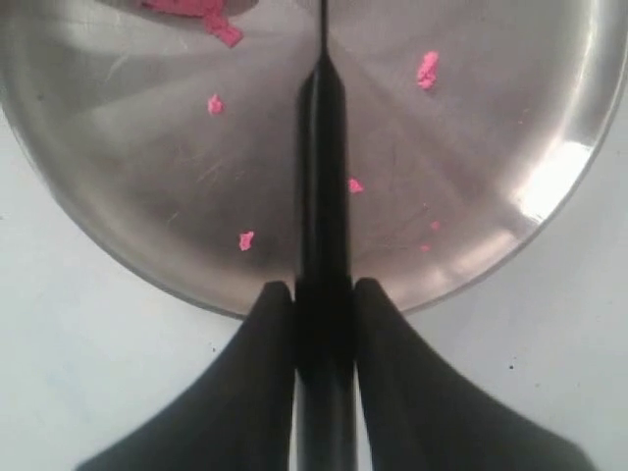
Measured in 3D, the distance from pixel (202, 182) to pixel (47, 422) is 130 mm.
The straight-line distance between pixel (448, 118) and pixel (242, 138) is 85 mm.
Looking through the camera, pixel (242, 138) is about 193 mm away.
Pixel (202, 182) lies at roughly 193 mm from the camera.
